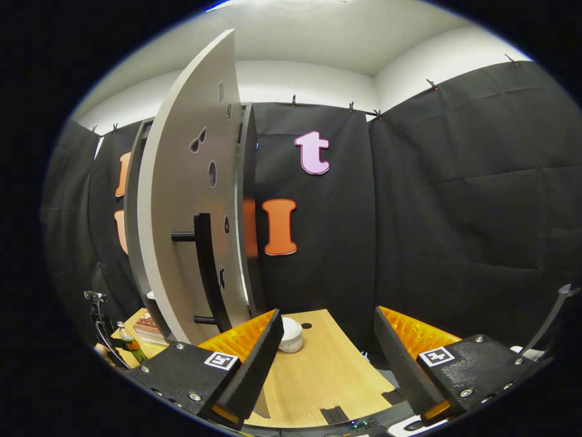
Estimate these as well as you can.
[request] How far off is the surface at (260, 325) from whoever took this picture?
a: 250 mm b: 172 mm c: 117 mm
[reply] c
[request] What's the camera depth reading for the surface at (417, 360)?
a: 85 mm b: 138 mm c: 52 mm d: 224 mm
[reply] c
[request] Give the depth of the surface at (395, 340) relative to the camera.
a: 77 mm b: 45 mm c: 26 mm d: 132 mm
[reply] a
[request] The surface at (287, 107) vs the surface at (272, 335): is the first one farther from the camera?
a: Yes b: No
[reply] a
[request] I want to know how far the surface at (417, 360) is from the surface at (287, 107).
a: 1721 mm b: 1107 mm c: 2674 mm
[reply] b
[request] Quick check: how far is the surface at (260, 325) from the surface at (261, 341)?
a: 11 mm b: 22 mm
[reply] b
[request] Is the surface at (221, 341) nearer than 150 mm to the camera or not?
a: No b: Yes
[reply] b
